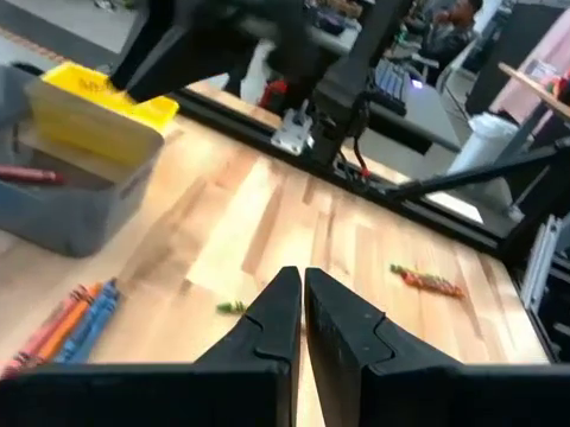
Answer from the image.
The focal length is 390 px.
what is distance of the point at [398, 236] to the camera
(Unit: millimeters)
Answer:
~589 millimeters
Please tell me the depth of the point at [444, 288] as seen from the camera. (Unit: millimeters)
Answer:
~519 millimeters
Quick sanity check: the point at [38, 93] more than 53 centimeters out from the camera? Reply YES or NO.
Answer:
NO
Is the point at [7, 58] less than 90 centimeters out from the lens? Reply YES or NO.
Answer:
NO
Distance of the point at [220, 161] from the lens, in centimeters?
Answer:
~55.7 centimeters
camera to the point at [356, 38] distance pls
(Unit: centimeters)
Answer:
~54.6 centimeters
